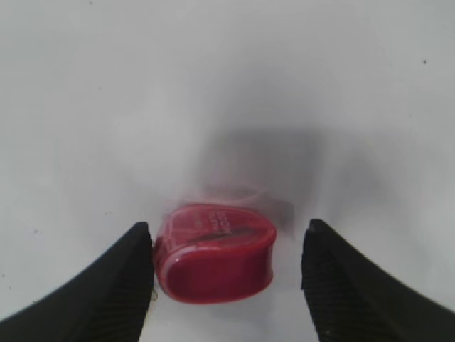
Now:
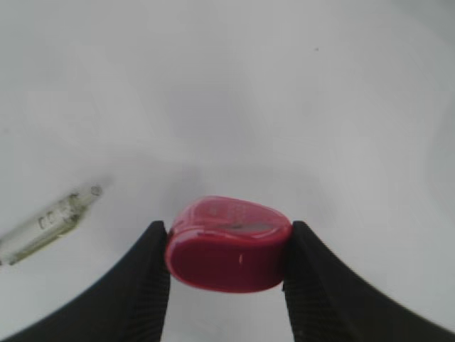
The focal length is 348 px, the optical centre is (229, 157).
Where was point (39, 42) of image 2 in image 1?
[90, 97]
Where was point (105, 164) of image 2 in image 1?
hidden
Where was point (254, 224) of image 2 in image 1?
moved
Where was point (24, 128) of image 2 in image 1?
[87, 205]
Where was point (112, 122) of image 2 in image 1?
[191, 186]
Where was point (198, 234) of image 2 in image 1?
moved
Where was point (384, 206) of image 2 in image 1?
out of view
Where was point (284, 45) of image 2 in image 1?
[424, 46]
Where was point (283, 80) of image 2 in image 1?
[426, 97]
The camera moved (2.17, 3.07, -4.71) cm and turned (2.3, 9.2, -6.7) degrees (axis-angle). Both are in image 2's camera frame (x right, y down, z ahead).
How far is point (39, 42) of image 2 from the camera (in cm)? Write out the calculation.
Match in image 1: (90, 97)
Lens distortion: small
Corrected for the turn = (90, 97) rotated by (-2.3, -9.2, 6.7) degrees = (30, 87)
Parallax in y = 87 - 42 = 45 px
Pixels from centre = 87 - 157 = -70 px
Depth = (focal length × move down - pixels from centre × move ahead) / parallax = (348 × 3.07 - (-70) × (-4.71)) / 45 = (1068.36 - 329.7) / 45 = 738.66 / 45 = 16.4 cm
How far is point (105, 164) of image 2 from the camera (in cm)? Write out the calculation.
Match in image 1: hidden, so can't triangulate
Depth ≈ 18.0 cm
